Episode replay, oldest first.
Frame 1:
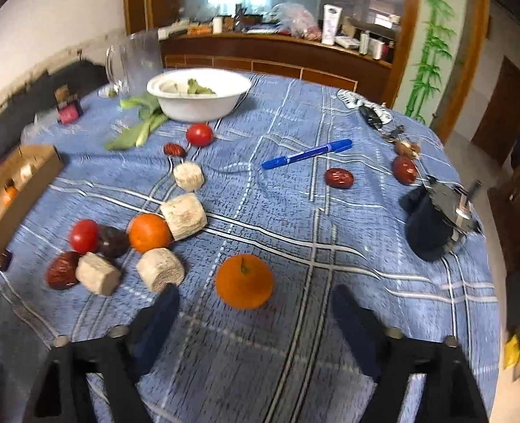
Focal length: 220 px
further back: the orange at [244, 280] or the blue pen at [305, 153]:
blue pen
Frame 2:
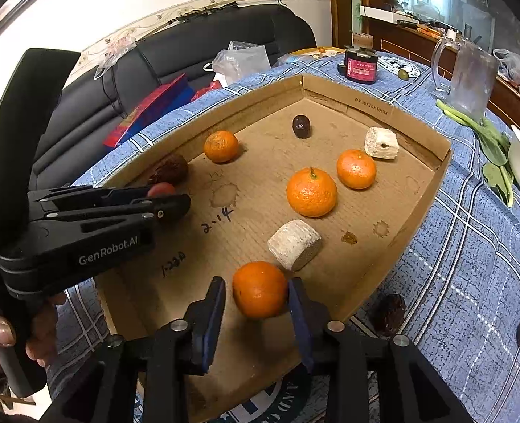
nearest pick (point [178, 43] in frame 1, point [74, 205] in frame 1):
point [74, 205] in frame 1
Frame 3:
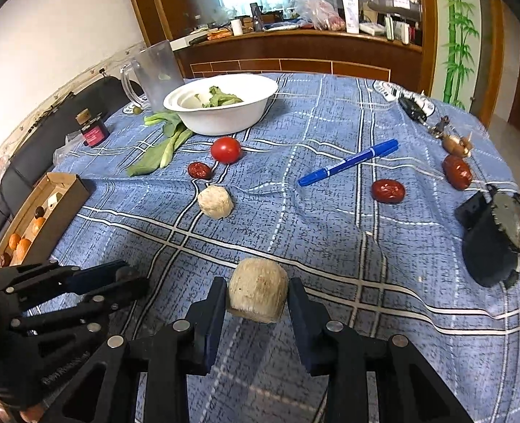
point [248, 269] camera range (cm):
11.1
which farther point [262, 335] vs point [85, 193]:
point [85, 193]
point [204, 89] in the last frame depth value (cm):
30.4
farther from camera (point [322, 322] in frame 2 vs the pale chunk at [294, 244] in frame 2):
pale chunk at [294, 244] in frame 2
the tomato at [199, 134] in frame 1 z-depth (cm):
23.9
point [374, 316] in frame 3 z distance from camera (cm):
11.4
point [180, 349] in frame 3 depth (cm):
6.2
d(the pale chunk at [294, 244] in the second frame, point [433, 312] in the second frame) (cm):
11.5
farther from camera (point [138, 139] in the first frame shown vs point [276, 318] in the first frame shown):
point [138, 139] in the first frame shown
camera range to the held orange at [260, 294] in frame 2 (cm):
9.7
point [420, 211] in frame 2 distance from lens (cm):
12.8
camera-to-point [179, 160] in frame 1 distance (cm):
22.8
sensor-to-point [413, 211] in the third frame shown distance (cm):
15.8
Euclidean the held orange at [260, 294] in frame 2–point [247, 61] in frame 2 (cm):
74.2
